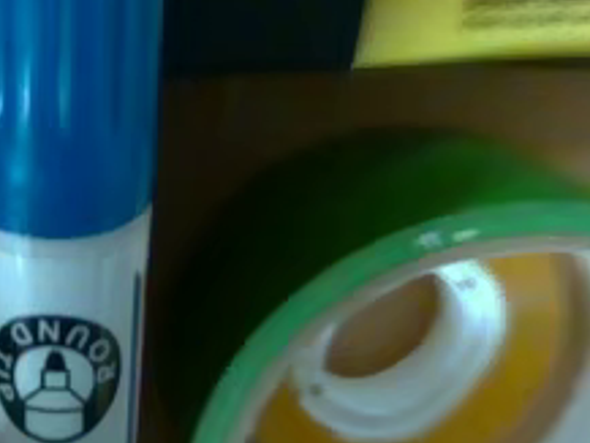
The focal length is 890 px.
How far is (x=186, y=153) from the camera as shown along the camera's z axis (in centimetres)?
16.2

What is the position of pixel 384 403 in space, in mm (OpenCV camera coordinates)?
(16, 35, 180)

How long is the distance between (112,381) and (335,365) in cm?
10.3

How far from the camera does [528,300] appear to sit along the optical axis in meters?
0.179

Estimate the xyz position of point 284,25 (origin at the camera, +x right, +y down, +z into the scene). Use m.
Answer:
(-0.002, -0.026, 0.121)

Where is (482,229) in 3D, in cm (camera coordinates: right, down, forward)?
(2.4, 0.1, 13.1)

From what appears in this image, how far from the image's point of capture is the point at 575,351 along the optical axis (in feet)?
0.606

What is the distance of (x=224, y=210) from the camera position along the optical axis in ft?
0.543

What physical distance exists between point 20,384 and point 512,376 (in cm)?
12.9

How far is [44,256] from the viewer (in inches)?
2.76

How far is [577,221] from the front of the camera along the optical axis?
0.134 m

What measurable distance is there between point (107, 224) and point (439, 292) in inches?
4.45

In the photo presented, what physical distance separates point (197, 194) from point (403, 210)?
0.045 m

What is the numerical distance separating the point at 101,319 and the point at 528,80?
0.118 m

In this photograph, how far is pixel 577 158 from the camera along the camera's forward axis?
0.180m

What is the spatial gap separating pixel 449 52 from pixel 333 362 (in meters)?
0.068

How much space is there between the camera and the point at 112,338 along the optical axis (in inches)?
2.95

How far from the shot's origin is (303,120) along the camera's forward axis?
0.166m
